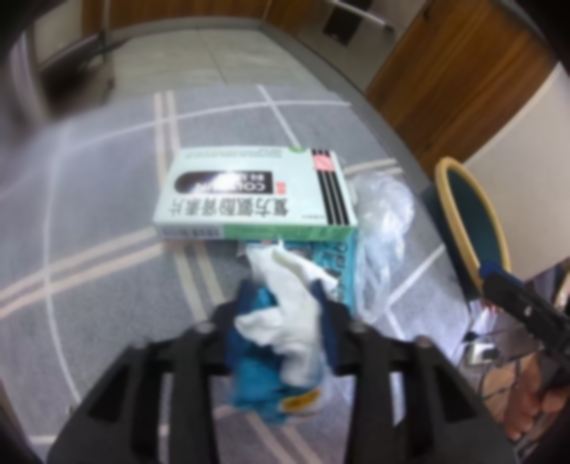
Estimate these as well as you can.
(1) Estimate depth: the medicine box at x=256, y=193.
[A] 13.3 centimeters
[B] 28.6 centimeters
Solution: [A] 13.3 centimeters
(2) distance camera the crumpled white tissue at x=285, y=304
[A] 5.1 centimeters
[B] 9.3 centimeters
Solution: [B] 9.3 centimeters
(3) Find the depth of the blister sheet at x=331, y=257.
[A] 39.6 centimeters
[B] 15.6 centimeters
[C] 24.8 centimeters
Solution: [B] 15.6 centimeters
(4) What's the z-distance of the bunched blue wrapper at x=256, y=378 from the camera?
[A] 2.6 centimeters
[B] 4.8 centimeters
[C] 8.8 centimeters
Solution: [C] 8.8 centimeters
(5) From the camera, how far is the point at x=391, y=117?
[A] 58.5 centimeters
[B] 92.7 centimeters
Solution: [A] 58.5 centimeters
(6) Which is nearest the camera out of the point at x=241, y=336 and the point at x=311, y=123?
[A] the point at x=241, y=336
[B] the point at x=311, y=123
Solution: [A] the point at x=241, y=336
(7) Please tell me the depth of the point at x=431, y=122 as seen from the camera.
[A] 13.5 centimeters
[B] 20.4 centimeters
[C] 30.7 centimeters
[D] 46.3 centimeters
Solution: [D] 46.3 centimeters
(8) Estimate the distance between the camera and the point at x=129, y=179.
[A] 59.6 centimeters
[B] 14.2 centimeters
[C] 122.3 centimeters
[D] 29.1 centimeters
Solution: [B] 14.2 centimeters
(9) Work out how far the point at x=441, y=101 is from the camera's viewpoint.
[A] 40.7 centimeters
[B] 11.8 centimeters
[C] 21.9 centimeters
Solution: [A] 40.7 centimeters
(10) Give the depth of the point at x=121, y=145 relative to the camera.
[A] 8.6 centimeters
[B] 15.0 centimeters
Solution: [B] 15.0 centimeters
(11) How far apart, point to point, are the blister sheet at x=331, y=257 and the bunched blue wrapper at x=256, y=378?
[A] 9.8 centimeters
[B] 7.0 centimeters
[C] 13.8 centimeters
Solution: [A] 9.8 centimeters
